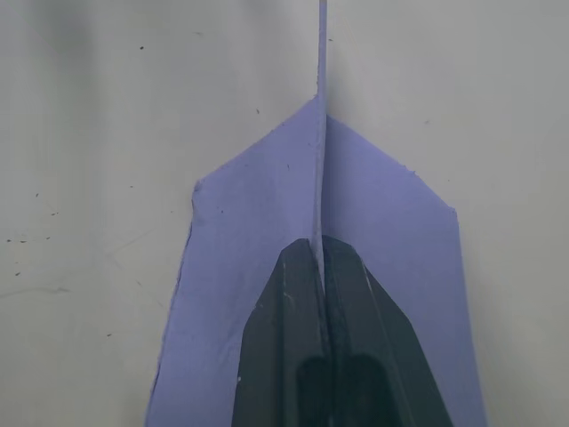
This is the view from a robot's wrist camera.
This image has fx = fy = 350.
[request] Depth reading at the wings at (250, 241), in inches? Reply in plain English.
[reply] It's about 4.1 inches away.
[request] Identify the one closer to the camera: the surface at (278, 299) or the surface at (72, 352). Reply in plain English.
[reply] The surface at (278, 299) is nearer the lens.
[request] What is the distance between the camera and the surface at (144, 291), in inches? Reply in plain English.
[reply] About 4.0 inches from the camera.
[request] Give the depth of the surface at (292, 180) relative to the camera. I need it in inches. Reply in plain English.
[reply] Roughly 4.4 inches from the viewpoint.
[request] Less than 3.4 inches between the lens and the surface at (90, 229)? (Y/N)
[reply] N
